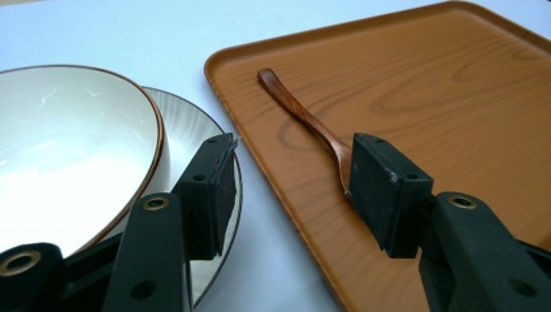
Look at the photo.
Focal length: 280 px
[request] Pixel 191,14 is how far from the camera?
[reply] 33.3 cm
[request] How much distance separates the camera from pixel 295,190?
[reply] 19.0 cm
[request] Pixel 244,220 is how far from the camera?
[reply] 17.6 cm
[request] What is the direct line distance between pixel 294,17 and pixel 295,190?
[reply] 24.8 cm
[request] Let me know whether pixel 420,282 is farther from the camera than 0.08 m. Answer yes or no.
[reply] Yes
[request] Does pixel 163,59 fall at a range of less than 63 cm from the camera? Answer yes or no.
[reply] Yes
